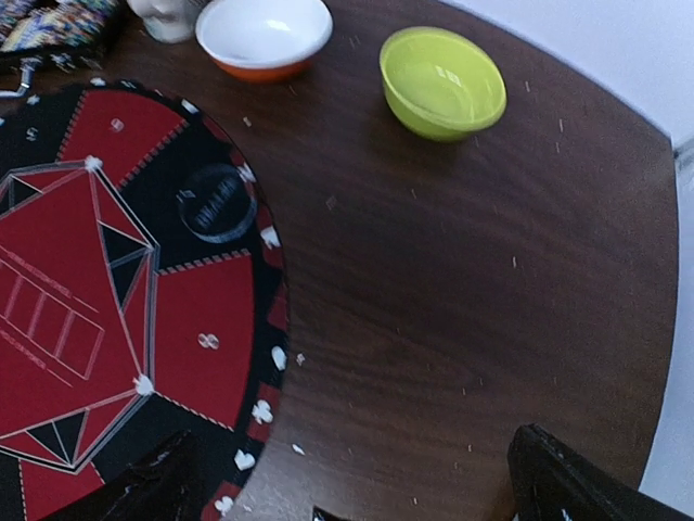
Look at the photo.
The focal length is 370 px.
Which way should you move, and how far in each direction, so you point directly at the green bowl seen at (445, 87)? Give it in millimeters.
88 millimetres to the right, 110 millimetres up.

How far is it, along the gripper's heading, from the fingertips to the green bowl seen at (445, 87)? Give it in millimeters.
About 299 millimetres.

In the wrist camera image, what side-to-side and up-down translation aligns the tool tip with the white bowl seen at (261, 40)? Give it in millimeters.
91 millimetres to the left, 159 millimetres up.

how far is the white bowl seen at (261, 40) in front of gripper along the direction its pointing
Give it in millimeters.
About 308 millimetres.

